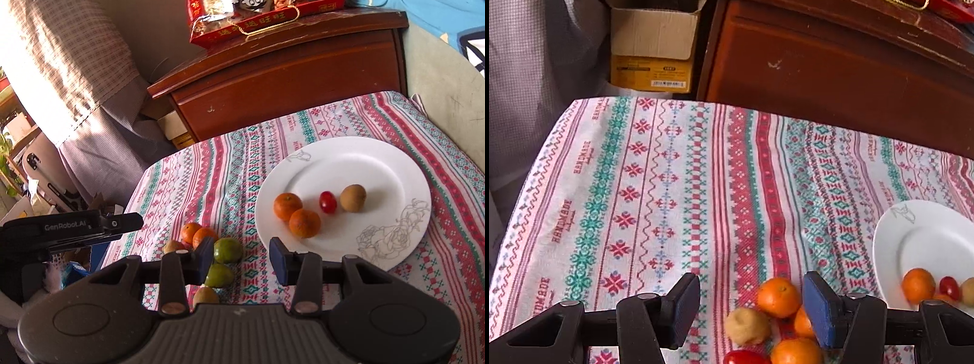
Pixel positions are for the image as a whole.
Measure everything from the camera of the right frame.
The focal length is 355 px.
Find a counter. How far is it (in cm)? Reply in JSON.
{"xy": [656, 199], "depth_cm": 28.8}
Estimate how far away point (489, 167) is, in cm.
43.2
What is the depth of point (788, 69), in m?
0.367
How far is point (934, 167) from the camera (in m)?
0.436
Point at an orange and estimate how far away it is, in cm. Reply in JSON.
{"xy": [778, 296], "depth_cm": 23.1}
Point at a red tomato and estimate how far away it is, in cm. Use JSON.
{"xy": [746, 363], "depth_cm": 20.0}
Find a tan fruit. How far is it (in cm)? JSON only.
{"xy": [746, 325], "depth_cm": 21.0}
